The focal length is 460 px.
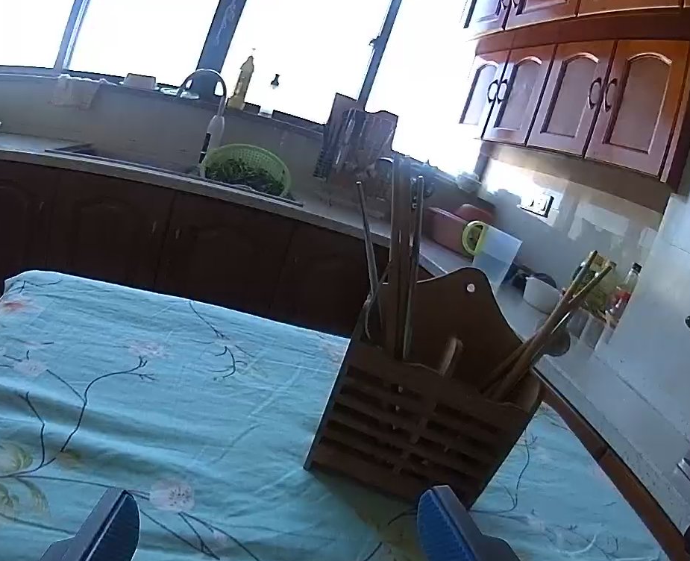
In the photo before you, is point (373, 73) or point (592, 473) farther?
point (373, 73)

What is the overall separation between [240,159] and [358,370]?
53.23 inches

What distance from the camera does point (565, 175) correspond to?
1.566 m

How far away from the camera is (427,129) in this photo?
6.686 feet

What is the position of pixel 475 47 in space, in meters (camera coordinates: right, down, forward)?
(0.594, -1.044, 1.787)

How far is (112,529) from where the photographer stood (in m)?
0.078

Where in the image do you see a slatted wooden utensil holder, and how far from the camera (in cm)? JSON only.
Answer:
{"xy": [421, 430], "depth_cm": 31.9}

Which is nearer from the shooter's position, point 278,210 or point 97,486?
point 97,486

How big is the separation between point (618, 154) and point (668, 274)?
34.5 cm

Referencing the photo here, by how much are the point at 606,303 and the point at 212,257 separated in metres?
1.161

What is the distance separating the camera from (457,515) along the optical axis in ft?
0.306

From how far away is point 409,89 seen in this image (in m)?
1.974

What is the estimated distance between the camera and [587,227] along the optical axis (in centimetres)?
143.3

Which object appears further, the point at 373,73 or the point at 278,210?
the point at 373,73

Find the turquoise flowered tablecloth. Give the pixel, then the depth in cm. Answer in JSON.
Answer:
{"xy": [123, 422], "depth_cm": 30.0}

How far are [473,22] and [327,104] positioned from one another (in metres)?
0.753

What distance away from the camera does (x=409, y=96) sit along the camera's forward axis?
1.983 metres

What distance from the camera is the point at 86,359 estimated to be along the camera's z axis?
1.168ft

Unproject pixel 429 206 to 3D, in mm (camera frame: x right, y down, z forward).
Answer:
(346, -309, 1848)
